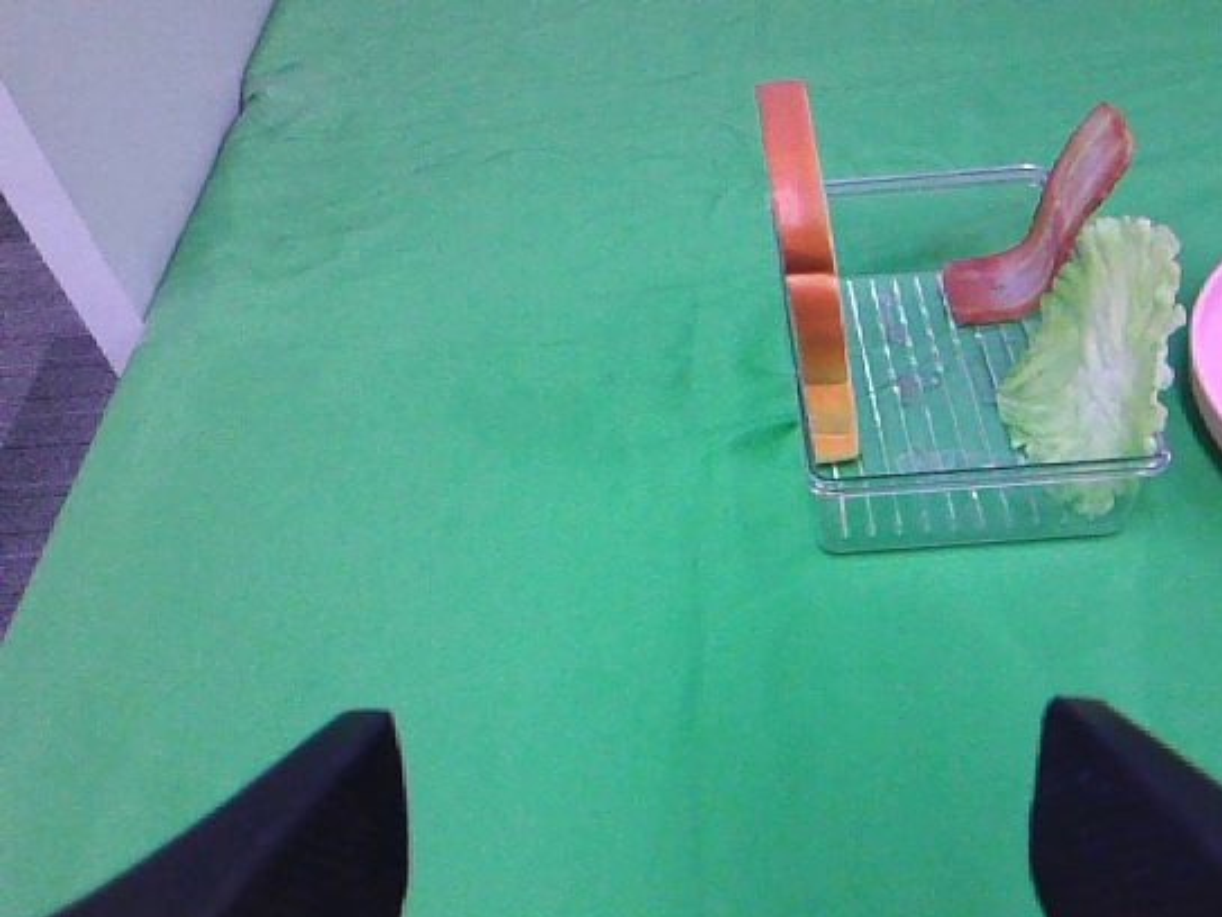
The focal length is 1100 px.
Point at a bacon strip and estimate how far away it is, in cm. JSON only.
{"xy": [1045, 214], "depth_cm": 51.4}
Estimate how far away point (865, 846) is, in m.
0.368
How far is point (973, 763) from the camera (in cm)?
38.4
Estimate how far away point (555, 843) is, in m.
0.372
